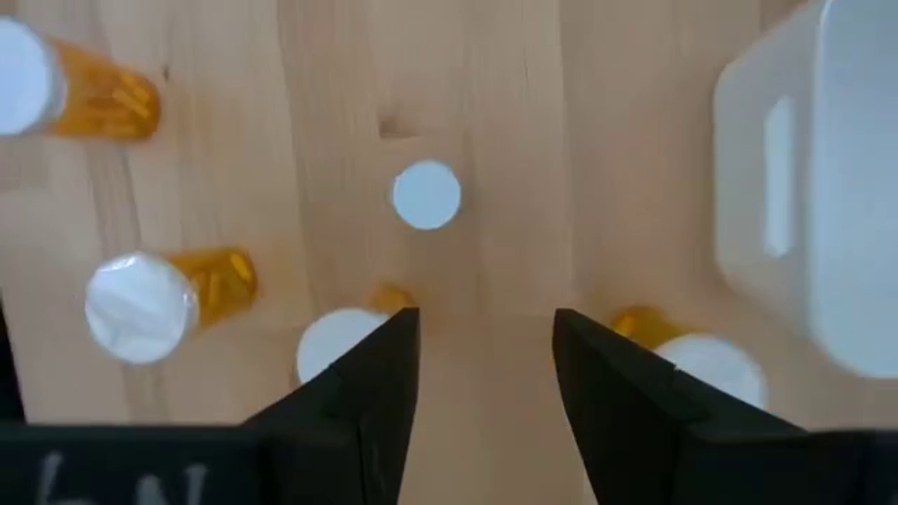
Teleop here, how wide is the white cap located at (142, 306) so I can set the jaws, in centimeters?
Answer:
4.2 cm
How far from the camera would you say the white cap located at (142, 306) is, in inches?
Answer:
7.0 in
